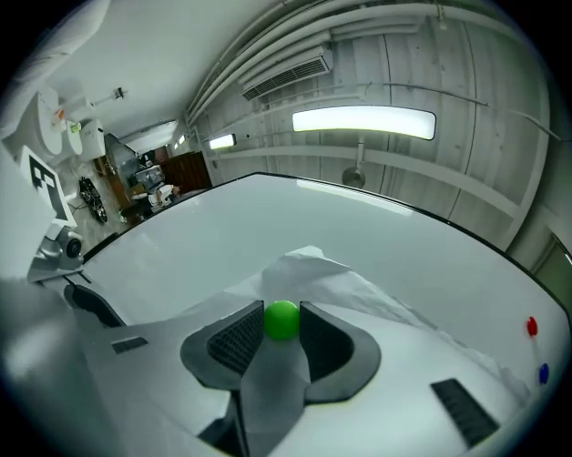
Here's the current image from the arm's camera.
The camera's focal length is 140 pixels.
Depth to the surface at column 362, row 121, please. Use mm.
The depth is 787 millimetres.
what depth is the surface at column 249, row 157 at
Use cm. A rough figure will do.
I'd say 220 centimetres.
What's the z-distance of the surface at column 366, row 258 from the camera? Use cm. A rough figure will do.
Maybe 15 centimetres.
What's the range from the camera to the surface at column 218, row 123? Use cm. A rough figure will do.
Roughly 226 centimetres.
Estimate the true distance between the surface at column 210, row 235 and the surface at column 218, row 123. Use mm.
I'd say 3269 millimetres.
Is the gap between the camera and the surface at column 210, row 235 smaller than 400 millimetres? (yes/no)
Yes.
